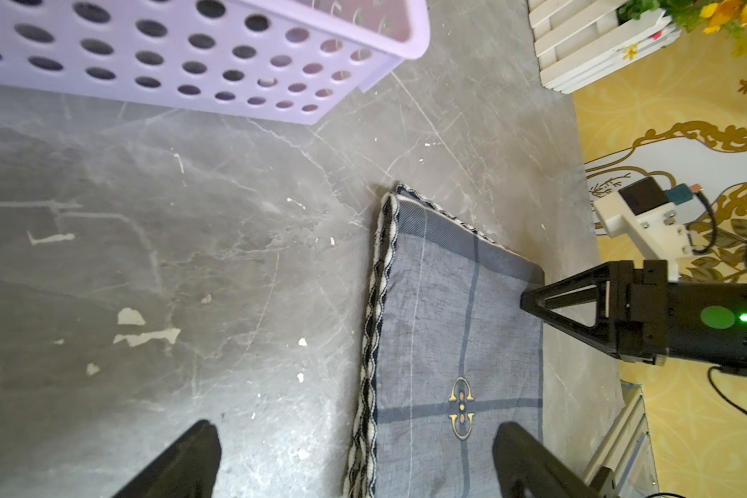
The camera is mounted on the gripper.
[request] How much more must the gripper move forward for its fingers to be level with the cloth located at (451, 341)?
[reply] 12.7 cm ahead.
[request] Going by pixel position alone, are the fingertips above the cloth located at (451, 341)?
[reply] No.
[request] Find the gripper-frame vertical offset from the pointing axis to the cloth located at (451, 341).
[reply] The gripper's vertical error to the cloth located at (451, 341), expressed in its own frame, is 7.0 cm down.
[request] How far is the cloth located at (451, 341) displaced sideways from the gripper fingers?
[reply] 7.8 cm to the right or so.
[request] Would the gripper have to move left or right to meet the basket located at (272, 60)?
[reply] Left!
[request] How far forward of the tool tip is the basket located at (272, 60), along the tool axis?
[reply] That'd be 8.2 cm.
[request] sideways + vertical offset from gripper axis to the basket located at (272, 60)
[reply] It's 3.2 cm to the left and 10.2 cm up.
